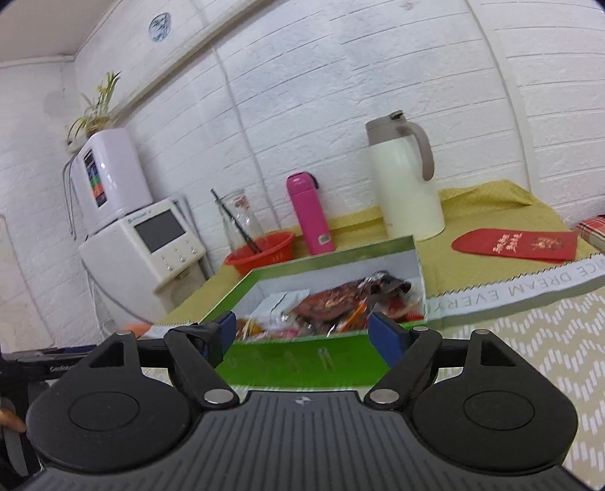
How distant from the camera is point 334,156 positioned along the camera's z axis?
2.170 ft

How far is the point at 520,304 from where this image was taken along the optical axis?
24.6 centimetres

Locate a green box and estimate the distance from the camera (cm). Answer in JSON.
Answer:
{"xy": [302, 362], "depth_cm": 25.2}

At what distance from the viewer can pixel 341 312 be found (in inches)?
11.76

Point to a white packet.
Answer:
(276, 306)

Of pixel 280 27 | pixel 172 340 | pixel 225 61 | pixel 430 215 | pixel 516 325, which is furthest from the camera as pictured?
pixel 225 61

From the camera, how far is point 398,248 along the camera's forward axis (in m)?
0.390

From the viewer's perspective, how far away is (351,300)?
1.023 ft

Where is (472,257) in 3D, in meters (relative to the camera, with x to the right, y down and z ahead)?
(0.268, 0.020, 0.393)

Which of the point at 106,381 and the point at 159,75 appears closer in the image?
the point at 106,381

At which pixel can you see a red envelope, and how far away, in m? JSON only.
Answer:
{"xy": [516, 243], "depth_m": 0.362}

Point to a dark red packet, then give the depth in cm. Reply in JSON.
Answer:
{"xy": [340, 302], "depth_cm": 32.2}

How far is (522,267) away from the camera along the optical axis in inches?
11.93

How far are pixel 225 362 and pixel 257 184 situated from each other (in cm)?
55.6

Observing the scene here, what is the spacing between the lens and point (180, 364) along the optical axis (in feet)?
0.220

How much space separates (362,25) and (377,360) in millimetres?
687

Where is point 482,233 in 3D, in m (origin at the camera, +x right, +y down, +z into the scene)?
(0.327, -0.020, 0.442)

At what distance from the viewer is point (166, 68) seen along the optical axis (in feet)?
2.167

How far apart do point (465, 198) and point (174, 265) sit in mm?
779

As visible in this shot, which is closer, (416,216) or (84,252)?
(416,216)

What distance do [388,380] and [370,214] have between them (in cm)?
63.4
